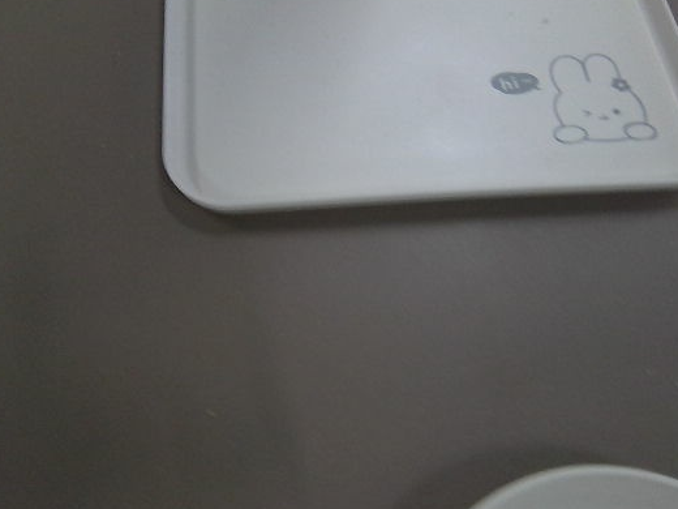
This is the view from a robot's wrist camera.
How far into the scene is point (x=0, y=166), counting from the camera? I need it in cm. Approximately 31.0 cm
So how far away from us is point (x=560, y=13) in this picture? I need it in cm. Approximately 38.2 cm
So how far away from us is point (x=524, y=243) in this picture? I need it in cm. Approximately 31.2 cm
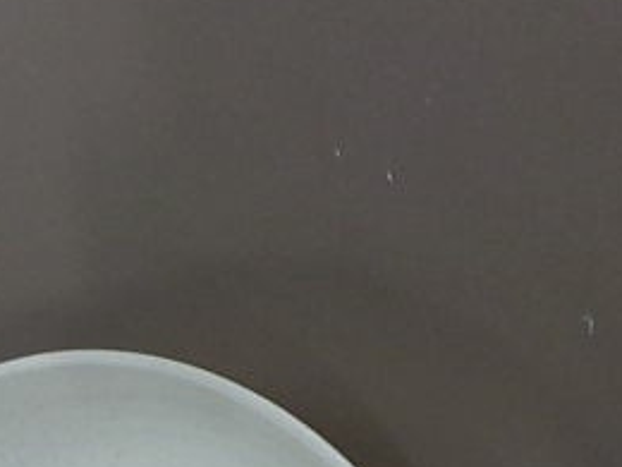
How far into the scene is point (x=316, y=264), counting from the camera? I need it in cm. Approximately 27.2 cm
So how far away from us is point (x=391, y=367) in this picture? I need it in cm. Approximately 26.3 cm
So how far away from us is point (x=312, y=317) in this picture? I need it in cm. Approximately 27.2 cm
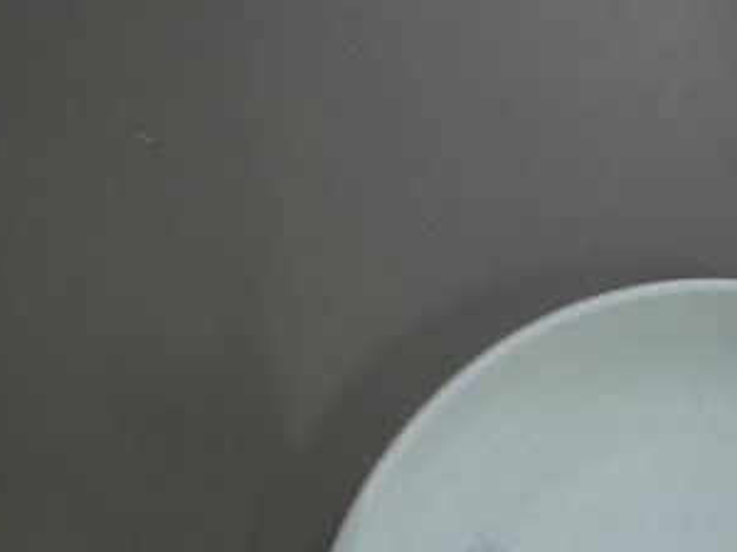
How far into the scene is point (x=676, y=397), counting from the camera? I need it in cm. Approximately 29.0 cm
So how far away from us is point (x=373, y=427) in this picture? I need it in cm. Approximately 29.2 cm
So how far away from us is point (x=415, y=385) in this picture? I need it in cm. Approximately 29.6 cm
